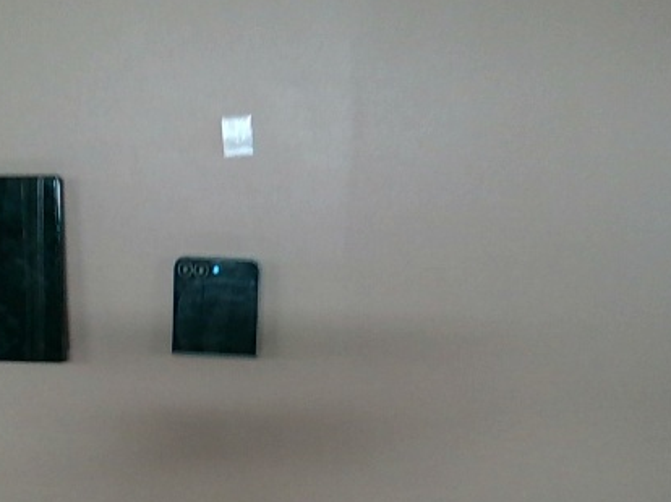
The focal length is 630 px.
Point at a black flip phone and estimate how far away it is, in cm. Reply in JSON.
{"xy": [20, 209], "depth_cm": 51.6}
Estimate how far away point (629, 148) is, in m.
0.498
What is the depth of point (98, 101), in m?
0.506
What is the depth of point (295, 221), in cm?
51.6
